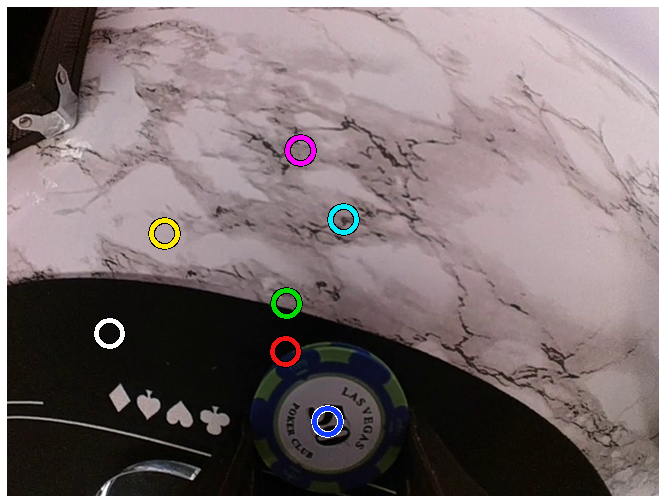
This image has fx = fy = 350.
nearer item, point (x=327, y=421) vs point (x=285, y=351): point (x=327, y=421)
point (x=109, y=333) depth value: 98 mm
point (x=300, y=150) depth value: 119 mm
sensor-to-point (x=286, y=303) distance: 107 mm
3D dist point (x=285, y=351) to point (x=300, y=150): 67 mm
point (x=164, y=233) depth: 109 mm
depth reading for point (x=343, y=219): 114 mm
